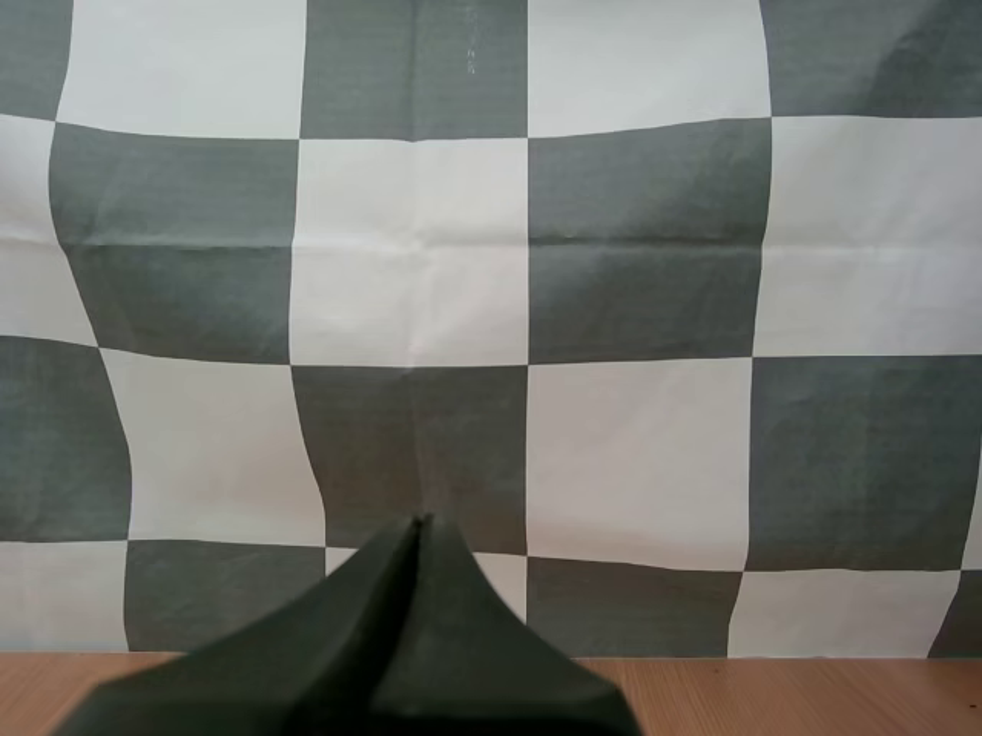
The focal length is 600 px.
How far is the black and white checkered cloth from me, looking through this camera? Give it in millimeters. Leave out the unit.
395
